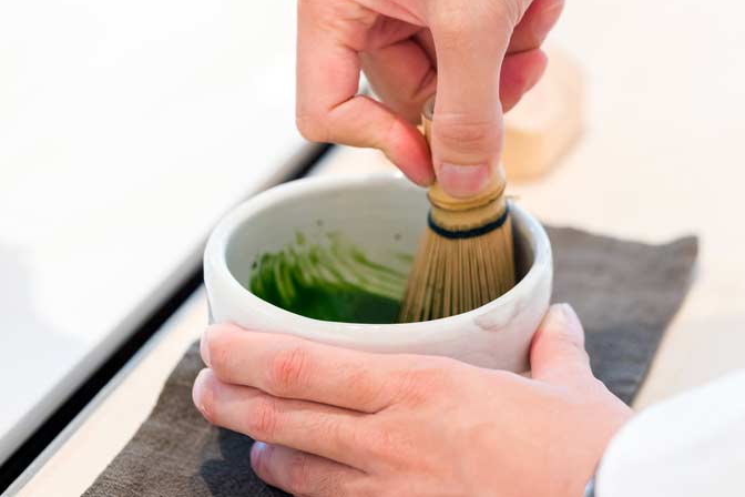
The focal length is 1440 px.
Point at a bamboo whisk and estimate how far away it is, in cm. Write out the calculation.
Pixel: (459, 252)
Edge pixels: (432, 103), (444, 316)
Size in pixels = √((444 - 432)² + (316 - 103)²) = 213 px
Actual size ≈ 7.5 cm
Distance from the camera = focal length · actual size / size in pixels = 1440 · 7.5 / 213 = 50.7 cm
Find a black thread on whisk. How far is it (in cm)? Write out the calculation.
Pixel: (468, 232)
Edge pixels: (432, 230), (504, 222)
Size in pixels = √((504 - 432)² + (230 - 222)²) = 72 px
Actual size ≈ 2.5 cm
Distance from the camera = focal length · actual size / size in pixels = 1440 · 2.5 / 72 = 50.0 cm
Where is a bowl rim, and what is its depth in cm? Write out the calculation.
Pixel: (343, 183)
Edge pixels: (206, 246), (546, 270)
Size in pixels = √((546 - 206)² + (270 - 246)²) = 341 px
Actual size ≈ 11.8 cm
Distance from the camera = focal length · actual size / size in pixels = 1440 · 11.8 / 341 = 49.8 cm
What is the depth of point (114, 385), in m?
0.55
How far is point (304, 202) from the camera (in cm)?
53.2
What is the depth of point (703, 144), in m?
0.72
